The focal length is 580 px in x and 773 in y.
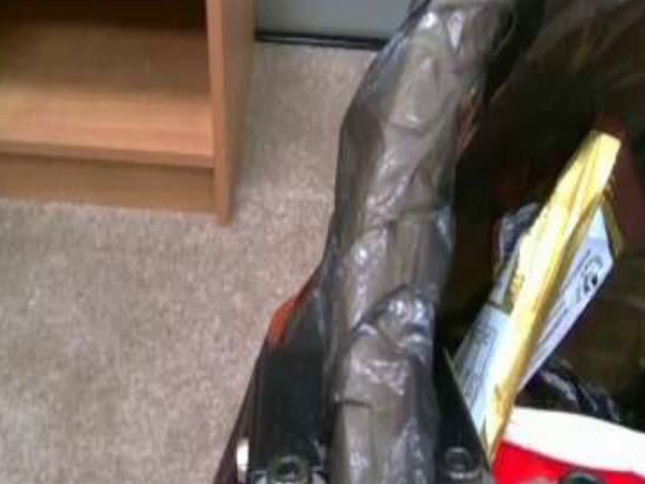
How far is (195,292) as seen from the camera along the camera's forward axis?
61.7 cm

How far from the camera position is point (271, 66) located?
0.891 metres

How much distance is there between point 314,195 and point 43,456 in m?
0.378

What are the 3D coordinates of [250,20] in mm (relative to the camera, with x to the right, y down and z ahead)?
(-93, -211, 774)

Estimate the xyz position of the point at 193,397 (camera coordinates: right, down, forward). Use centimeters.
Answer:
(-12.0, 10.9, 53.8)

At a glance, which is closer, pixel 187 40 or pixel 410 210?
pixel 410 210

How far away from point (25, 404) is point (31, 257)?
153mm

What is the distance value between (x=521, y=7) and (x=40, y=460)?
48.5 centimetres

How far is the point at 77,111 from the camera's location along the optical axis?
0.677 meters

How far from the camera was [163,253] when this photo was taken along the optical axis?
64.8 centimetres

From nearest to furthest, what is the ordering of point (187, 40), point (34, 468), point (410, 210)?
1. point (410, 210)
2. point (34, 468)
3. point (187, 40)

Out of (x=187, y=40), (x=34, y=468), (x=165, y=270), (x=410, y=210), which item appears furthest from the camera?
(x=187, y=40)

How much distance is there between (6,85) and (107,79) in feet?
0.382

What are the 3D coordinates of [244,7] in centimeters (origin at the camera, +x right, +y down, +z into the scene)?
(-9.1, -20.3, 70.4)

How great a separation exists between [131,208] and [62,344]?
16.7 centimetres

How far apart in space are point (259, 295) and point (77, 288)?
19.2cm

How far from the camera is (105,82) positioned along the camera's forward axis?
0.717 m

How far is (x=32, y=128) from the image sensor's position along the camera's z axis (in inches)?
25.66

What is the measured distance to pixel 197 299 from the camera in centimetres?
61.0

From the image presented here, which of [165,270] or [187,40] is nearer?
[165,270]

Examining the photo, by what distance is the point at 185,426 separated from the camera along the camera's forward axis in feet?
1.700

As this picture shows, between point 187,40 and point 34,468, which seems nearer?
point 34,468

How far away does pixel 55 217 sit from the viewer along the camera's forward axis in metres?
0.665
